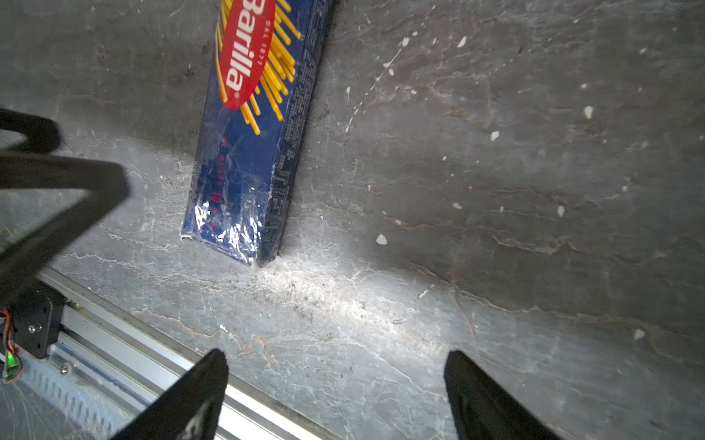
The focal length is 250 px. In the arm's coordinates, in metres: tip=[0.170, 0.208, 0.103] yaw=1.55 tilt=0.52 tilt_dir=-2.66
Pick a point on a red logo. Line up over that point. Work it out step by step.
Red logo: pixel (250, 17)
Spot straight below the gripper: (370, 289)
Error right in the picture ≈ -0.073 m
Error up in the picture ≈ 0.174 m
Picture right, in the arm's axes = (cos(yaw), sin(yaw)) = (cos(1.55), sin(1.55)) = (0.021, 1.000)
Picture up, in the arm's axes = (-sin(yaw), cos(yaw)) = (-1.000, 0.021)
Move = error right × picture right + error up × picture up = -0.073 × (0.021, 1.000) + 0.174 × (-1.000, 0.021) = (-0.176, -0.069) m
Goal = tip + move = (0.170, 0.208) + (-0.176, -0.069) = (-0.006, 0.139) m
Distance to move = √((-0.176)² + (-0.069)²) = 0.189 m
Lined up before the move (within 0.02 m)? 0.189 ≥ 0.02, so no
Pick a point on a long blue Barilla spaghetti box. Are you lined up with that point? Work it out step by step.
Long blue Barilla spaghetti box: pixel (270, 34)
Spot straight below the gripper: (370, 289)
Error right in the picture ≈ -0.060 m
Error up in the picture ≈ 0.163 m
Picture right, in the arm's axes = (cos(yaw), sin(yaw)) = (cos(1.55), sin(1.55)) = (0.021, 1.000)
Picture up, in the arm's axes = (-sin(yaw), cos(yaw)) = (-1.000, 0.021)
Move = error right × picture right + error up × picture up = -0.060 × (0.021, 1.000) + 0.163 × (-1.000, 0.021) = (-0.164, -0.057) m
Goal = tip + move = (0.170, 0.208) + (-0.164, -0.057) = (0.006, 0.151) m
Distance to move = √((-0.164)² + (-0.057)²) = 0.174 m
Lined up (within 0.02 m)? 0.174 ≥ 0.02, so no
